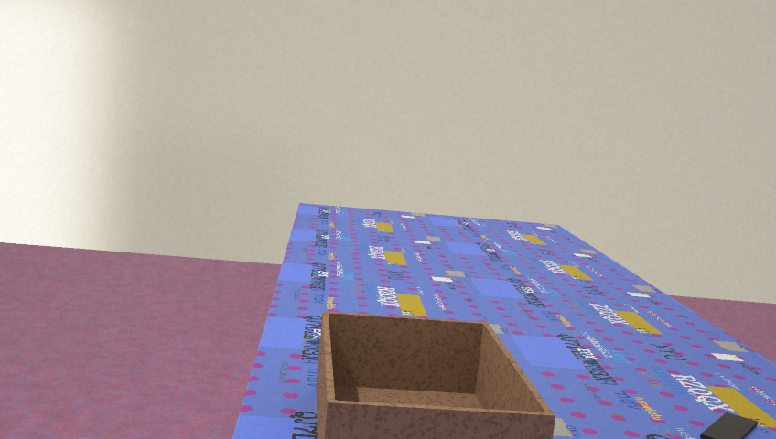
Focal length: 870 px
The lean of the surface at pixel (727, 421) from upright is 90 deg.
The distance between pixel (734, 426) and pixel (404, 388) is 0.320 m.
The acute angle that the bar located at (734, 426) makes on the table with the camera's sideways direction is 53 deg.
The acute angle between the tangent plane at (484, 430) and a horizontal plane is 90 deg.
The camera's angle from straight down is 81 deg.
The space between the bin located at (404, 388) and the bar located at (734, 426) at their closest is 0.194 m.
